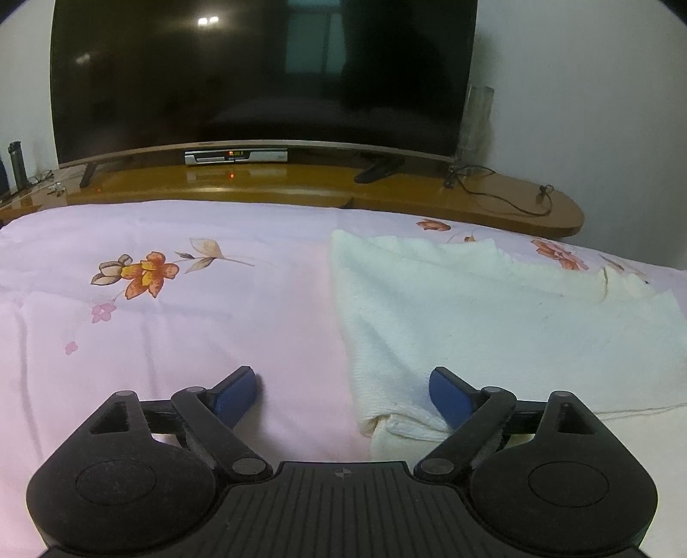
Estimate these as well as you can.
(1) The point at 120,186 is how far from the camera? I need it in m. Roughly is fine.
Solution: Roughly 0.62 m from the viewpoint.
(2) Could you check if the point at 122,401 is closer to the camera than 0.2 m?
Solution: Yes
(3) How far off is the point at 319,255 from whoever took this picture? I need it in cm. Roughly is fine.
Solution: Depth: 23 cm.
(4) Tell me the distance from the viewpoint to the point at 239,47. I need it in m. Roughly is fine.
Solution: Estimated at 0.53 m.
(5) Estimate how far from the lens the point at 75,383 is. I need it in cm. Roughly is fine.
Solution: The point at 75,383 sits about 11 cm away.
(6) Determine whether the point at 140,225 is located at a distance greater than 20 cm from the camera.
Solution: Yes
